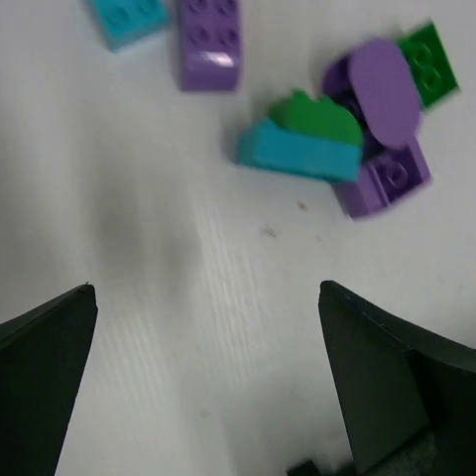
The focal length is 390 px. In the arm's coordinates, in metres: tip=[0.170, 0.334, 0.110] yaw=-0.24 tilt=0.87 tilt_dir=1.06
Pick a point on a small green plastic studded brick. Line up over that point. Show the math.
Small green plastic studded brick: pixel (422, 49)
Where the gripper would land: (170, 267)
Gap right in the image ≈ 0.154 m
Gap up in the image ≈ 0.130 m
Image right, in the arm's axes = (cos(yaw), sin(yaw)) = (cos(-0.24), sin(-0.24)) = (0.971, -0.238)
Image up, in the arm's axes = (-sin(yaw), cos(yaw)) = (0.238, 0.971)
Move = gap right · image right + gap up · image up = 0.154 · (0.971, -0.238) + 0.130 · (0.238, 0.971) = (0.180, 0.090) m
Goal = tip + move = (0.170, 0.334) + (0.180, 0.090) = (0.350, 0.424) m
Distance to move = √(0.180² + 0.090²) = 0.201 m
Lined up before the move (within 0.02 m)? 0.201 ≥ 0.02, so no
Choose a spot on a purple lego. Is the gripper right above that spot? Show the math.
Purple lego: pixel (209, 22)
Where the gripper would land: (170, 267)
Gap right in the image ≈ 0.019 m
Gap up in the image ≈ 0.130 m
Image right, in the arm's axes = (cos(yaw), sin(yaw)) = (cos(-0.24), sin(-0.24)) = (0.971, -0.238)
Image up, in the arm's axes = (-sin(yaw), cos(yaw)) = (0.238, 0.971)
Move = gap right · image right + gap up · image up = 0.019 · (0.971, -0.238) + 0.130 · (0.238, 0.971) = (0.049, 0.122) m
Goal = tip + move = (0.170, 0.334) + (0.049, 0.122) = (0.219, 0.456) m
Distance to move = √(0.049² + 0.122²) = 0.131 m
Lined up (within 0.02 m)? 0.131 ≥ 0.02, so no
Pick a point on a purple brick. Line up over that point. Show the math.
Purple brick: pixel (370, 81)
Where the gripper would land: (170, 267)
Gap right in the image ≈ 0.108 m
Gap up in the image ≈ 0.104 m
Image right, in the arm's axes = (cos(yaw), sin(yaw)) = (cos(-0.24), sin(-0.24)) = (0.971, -0.238)
Image up, in the arm's axes = (-sin(yaw), cos(yaw)) = (0.238, 0.971)
Move = gap right · image right + gap up · image up = 0.108 · (0.971, -0.238) + 0.104 · (0.238, 0.971) = (0.130, 0.075) m
Goal = tip + move = (0.170, 0.334) + (0.130, 0.075) = (0.300, 0.409) m
Distance to move = √(0.130² + 0.075²) = 0.150 m
Lined up before the move (within 0.02 m)? 0.150 ≥ 0.02, so no
